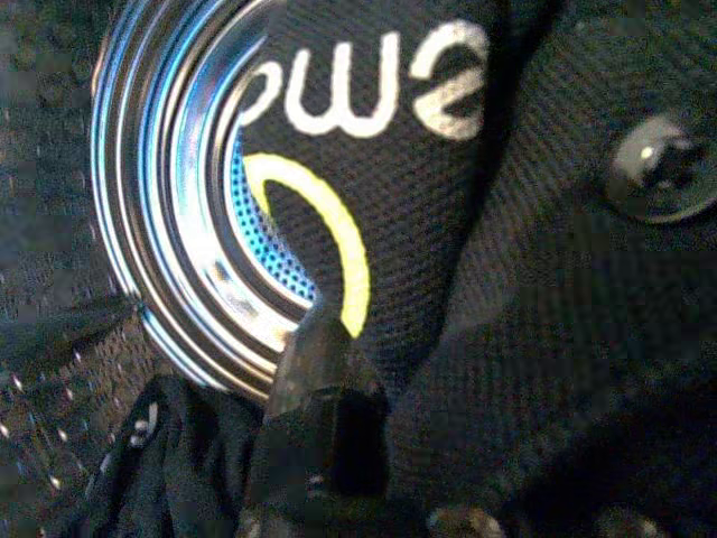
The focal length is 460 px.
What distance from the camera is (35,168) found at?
45.7 centimetres

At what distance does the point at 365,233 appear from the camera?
0.056 metres

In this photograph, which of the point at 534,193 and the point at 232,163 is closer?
the point at 534,193

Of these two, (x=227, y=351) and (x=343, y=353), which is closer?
(x=343, y=353)

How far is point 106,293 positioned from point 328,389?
1.699 feet

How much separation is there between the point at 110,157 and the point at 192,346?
22.7 cm

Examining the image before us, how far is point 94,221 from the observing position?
511 millimetres

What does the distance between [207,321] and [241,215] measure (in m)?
0.123

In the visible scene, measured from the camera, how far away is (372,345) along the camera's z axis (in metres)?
0.058

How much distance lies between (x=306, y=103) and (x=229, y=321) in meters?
0.466

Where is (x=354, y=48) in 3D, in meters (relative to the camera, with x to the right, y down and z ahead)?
(0.001, -0.026, 0.056)

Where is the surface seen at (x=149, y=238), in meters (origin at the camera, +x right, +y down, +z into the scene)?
(-0.227, -0.021, 0.511)

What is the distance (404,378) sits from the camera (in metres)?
0.060

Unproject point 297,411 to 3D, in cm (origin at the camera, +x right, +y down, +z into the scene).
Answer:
(-0.7, 2.1, 6.2)

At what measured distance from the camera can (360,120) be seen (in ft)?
0.181

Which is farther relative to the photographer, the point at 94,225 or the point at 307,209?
the point at 94,225

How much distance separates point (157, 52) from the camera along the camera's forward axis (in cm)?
46.1

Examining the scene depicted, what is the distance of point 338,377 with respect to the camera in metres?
0.062

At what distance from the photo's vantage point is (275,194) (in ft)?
0.198

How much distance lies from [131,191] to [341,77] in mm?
513

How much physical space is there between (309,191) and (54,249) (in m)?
0.509
